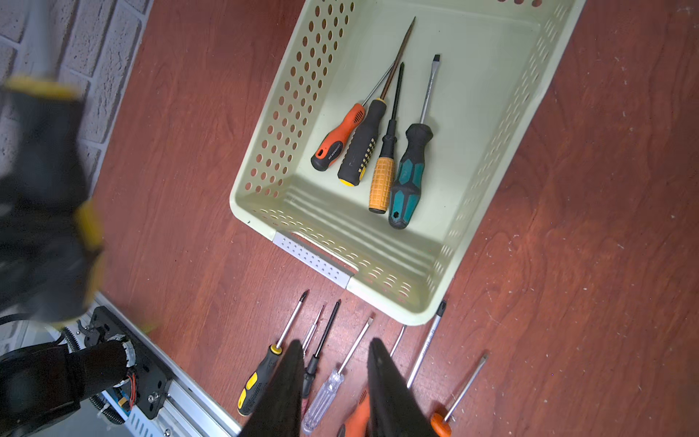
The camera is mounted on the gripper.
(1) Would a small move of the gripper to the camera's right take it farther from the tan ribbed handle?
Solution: no
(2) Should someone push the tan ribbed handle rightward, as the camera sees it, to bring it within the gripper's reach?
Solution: no
